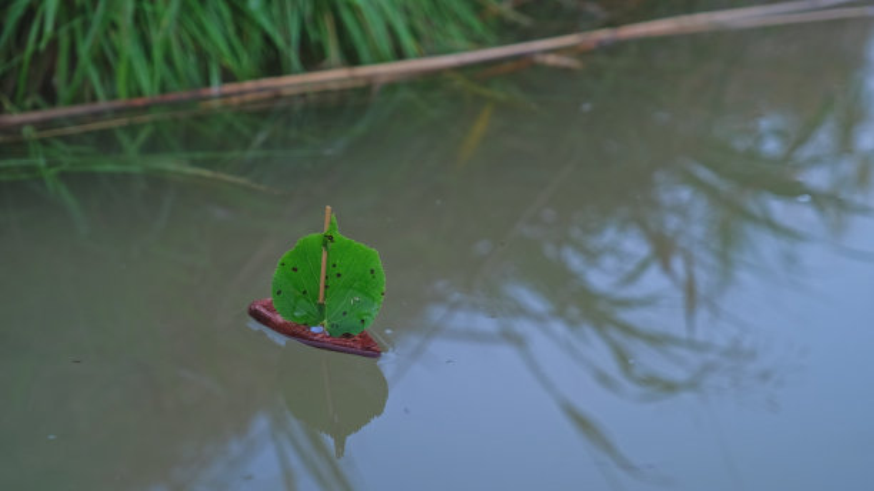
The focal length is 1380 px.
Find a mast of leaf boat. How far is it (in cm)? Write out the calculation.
Position in the image: (324, 260)
Edges: (324, 328), (327, 206)
Size in pixels = √((327 − 324)² + (328 − 206)²) = 122 px
Actual size ≈ 8.2 cm
Depth = focal length × actual size / size in pixels = 1380 × 8.2 / 122 = 92.8 cm
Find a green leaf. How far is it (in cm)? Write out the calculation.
Position in the image: (340, 283)
Edges: (273, 276), (384, 290)
Size in pixels = √((384 − 273)² + (290 − 276)²) = 112 px
Actual size ≈ 7.8 cm
Depth = focal length × actual size / size in pixels = 1380 × 7.8 / 112 = 96.1 cm
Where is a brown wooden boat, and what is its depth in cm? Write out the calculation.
Position in the image: (312, 337)
Edges: (249, 310), (379, 354)
Size in pixels = √((379 − 249)² + (354 − 310)²) = 137 px
Actual size ≈ 9.7 cm
Depth = focal length × actual size / size in pixels = 1380 × 9.7 / 137 = 97.7 cm
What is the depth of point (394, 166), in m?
1.285
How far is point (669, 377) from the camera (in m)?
0.944
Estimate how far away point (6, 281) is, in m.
1.072
